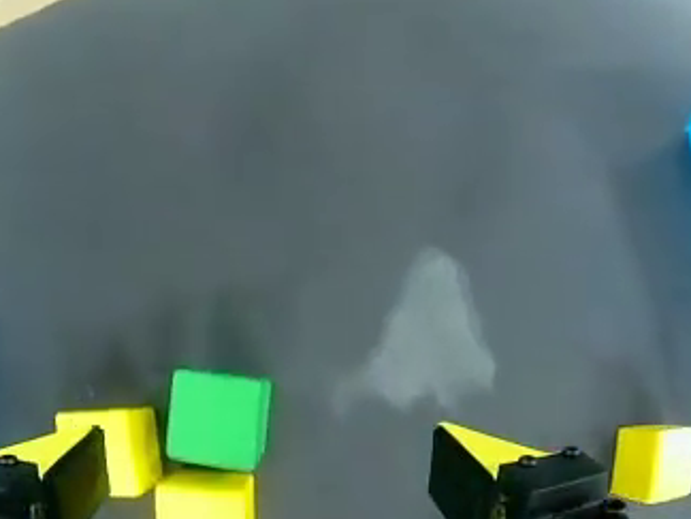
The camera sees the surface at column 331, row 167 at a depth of 19 cm.
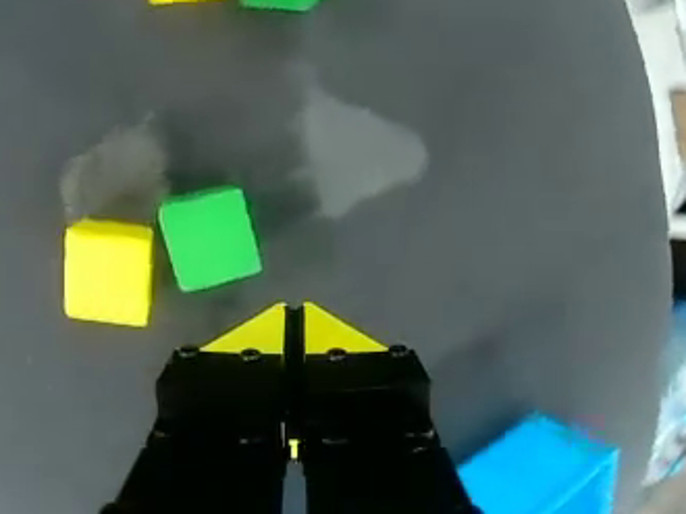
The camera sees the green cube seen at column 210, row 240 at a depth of 14 cm.
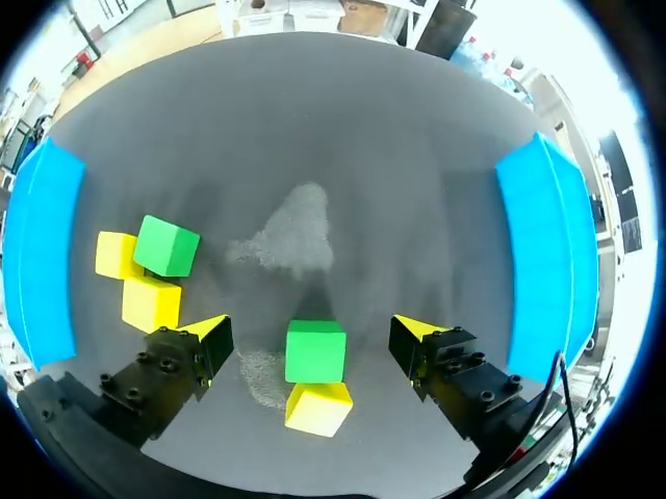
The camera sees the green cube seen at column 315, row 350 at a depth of 10 cm.
